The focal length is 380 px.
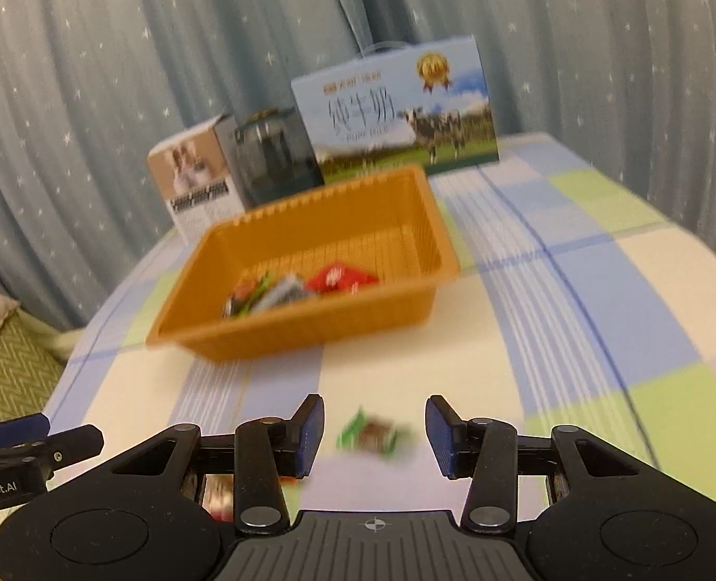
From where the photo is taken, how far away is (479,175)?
1.746 ft

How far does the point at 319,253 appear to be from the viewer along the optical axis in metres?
0.46

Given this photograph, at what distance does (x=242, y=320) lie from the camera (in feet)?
0.96

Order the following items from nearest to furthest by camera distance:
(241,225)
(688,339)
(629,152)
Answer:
(688,339) → (241,225) → (629,152)

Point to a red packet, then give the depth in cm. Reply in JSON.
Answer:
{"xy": [342, 277], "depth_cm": 35.6}

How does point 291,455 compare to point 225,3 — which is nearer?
point 291,455

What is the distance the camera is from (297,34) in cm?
58.2

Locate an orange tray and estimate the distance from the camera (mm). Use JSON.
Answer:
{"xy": [297, 331], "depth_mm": 310}

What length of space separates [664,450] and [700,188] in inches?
39.39

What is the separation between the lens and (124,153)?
768mm

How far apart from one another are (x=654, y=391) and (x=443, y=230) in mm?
200

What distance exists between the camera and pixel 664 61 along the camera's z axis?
0.59m

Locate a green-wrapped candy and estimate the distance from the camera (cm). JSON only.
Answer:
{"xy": [373, 435], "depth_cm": 23.0}

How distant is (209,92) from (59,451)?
2.429 ft

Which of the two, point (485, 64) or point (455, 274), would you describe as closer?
point (455, 274)

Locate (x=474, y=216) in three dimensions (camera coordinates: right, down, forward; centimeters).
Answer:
(13.6, -8.7, 43.8)

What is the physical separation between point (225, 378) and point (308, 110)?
392 millimetres

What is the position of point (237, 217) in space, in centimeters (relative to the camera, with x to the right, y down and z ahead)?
(-14.7, -9.0, 45.6)

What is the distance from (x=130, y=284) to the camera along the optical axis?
60.1cm

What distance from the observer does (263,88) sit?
74.8 cm
